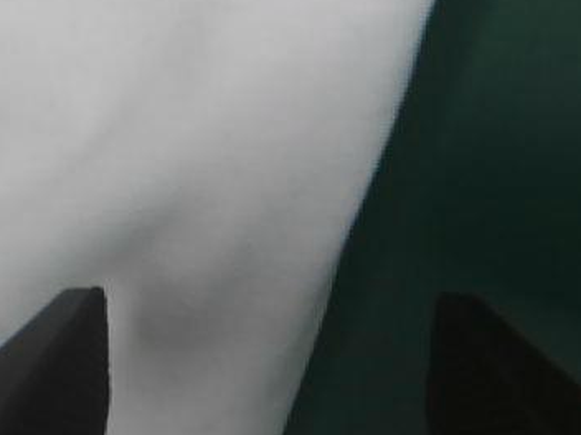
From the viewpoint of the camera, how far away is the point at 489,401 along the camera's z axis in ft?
0.323

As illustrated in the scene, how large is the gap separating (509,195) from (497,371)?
0.055 metres

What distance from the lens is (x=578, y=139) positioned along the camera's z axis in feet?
0.453

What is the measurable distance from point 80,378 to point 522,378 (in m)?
0.054

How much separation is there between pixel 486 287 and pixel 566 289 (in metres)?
0.014

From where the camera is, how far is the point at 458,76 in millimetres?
144

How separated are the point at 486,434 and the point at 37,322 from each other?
57 mm

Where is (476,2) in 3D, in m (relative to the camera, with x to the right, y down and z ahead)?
(0.032, -0.037, 0.140)

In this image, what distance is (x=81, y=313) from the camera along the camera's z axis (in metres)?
0.108

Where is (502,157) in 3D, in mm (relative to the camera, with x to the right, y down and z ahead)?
(37, -11, 144)

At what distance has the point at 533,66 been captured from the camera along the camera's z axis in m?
0.138

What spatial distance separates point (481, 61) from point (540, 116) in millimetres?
14

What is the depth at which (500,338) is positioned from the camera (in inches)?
4.15

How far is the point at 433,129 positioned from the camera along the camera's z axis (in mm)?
149

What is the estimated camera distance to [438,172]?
0.150m

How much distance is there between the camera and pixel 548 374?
0.097m

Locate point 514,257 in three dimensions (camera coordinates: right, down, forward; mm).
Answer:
(39, 7, 147)

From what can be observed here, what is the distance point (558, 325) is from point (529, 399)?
0.194 feet
